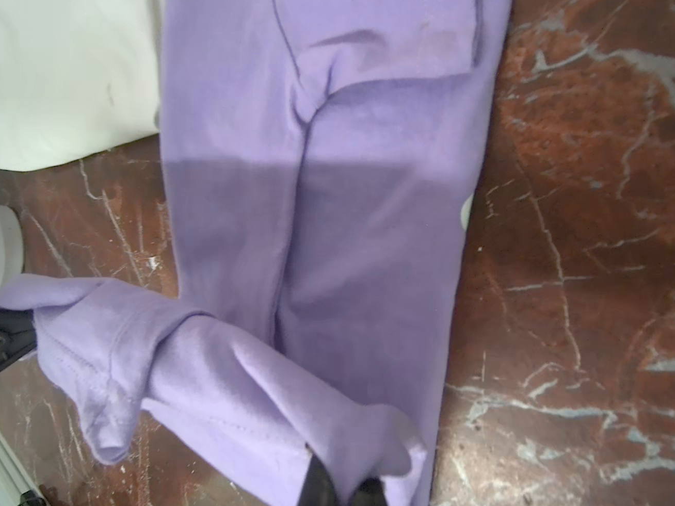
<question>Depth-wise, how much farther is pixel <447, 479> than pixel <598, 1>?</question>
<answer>3.7 centimeters</answer>
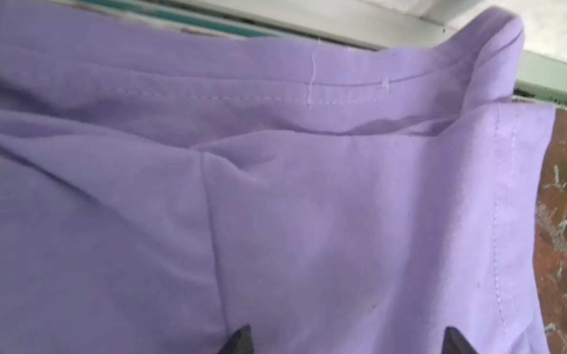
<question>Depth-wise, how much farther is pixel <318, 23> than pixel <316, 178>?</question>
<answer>2.4 centimeters</answer>
